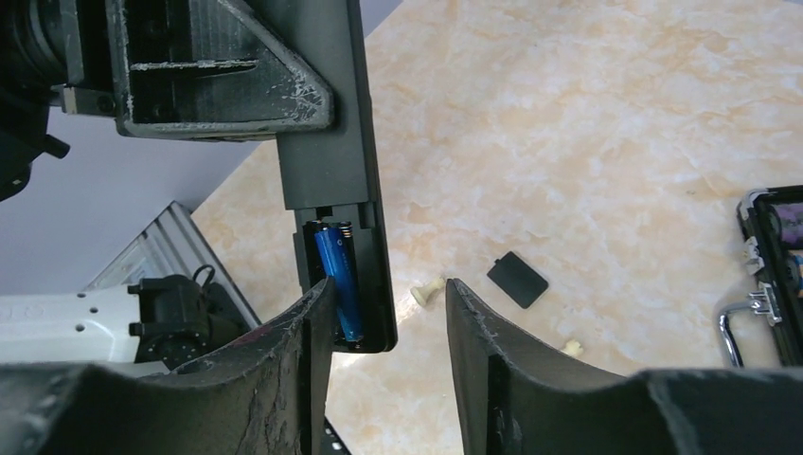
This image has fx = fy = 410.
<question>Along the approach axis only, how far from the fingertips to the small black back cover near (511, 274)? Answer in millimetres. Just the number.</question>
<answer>169</answer>
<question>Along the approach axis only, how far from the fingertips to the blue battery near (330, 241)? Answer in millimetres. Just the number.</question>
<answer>11</answer>
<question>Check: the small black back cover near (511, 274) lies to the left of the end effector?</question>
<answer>No.</answer>
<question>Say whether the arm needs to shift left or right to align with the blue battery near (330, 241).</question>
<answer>left</answer>
